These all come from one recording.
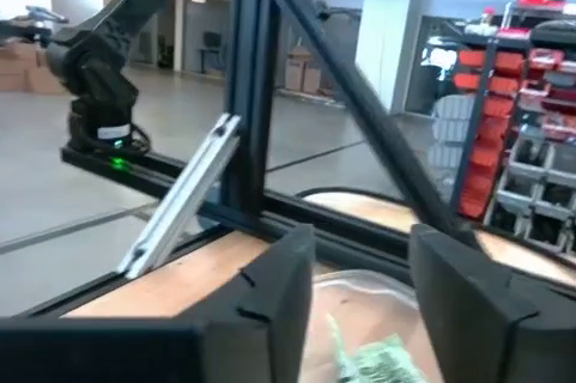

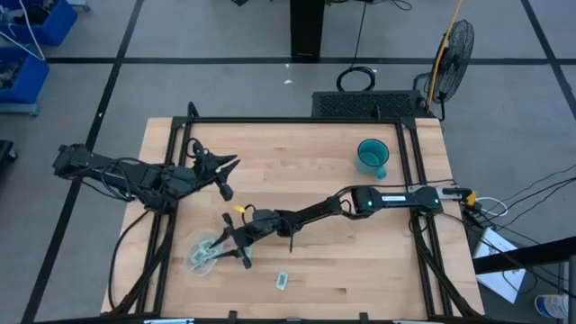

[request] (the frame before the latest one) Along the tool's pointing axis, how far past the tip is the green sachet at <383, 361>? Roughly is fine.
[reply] About 7 cm
